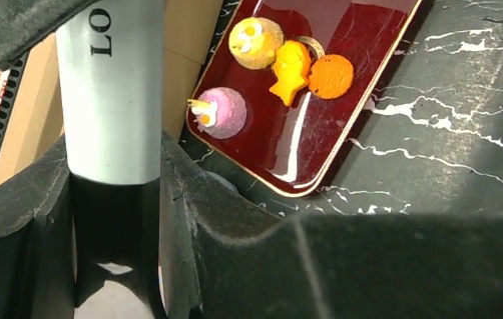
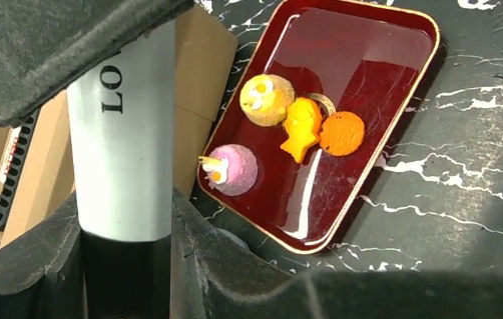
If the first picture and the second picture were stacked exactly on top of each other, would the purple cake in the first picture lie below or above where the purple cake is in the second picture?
above

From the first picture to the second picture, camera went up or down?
up

